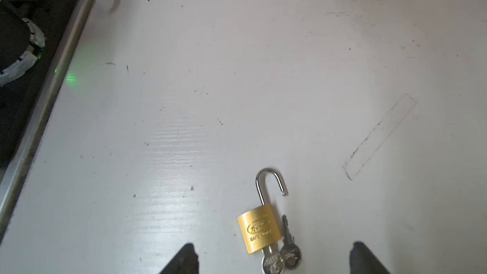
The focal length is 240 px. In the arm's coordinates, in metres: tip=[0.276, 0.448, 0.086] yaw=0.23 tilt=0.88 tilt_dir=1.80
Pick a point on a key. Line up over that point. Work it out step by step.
Key: at (271, 262)
Spot straight below the gripper: (271, 246)
Offset right in the picture: about 0.000 m
Offset up in the picture: about -0.010 m
Picture right, in the arm's axes = (cos(yaw), sin(yaw)) = (cos(0.23), sin(0.23)) = (0.974, 0.228)
Picture up, in the arm's axes = (-sin(yaw), cos(yaw)) = (-0.228, 0.974)
Move = offset right * picture right + offset up * picture up = 0.000 * (0.974, 0.228) + (-0.010) * (-0.228, 0.974) = (0.002, -0.010) m
Goal = tip + move = (0.276, 0.448) + (0.002, -0.010) = (0.278, 0.438) m
Distance to move = sqrt(0.002^2 + (-0.010)^2) = 0.010 m
Lined up to begin with (within 0.02 m)? 0.010 < 0.02, so yes
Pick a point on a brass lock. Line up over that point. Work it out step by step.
Brass lock: at (257, 224)
Spot straight below the gripper: (271, 246)
Offset right in the picture: about -0.010 m
Offset up in the picture: about 0.011 m
Picture right, in the arm's axes = (cos(yaw), sin(yaw)) = (cos(0.23), sin(0.23)) = (0.974, 0.228)
Picture up, in the arm's axes = (-sin(yaw), cos(yaw)) = (-0.228, 0.974)
Move = offset right * picture right + offset up * picture up = -0.010 * (0.974, 0.228) + 0.011 * (-0.228, 0.974) = (-0.012, 0.008) m
Goal = tip + move = (0.276, 0.448) + (-0.012, 0.008) = (0.264, 0.456) m
Distance to move = sqrt((-0.012)^2 + 0.008^2) = 0.014 m
Lined up to begin with (within 0.02 m)? 0.014 < 0.02, so yes
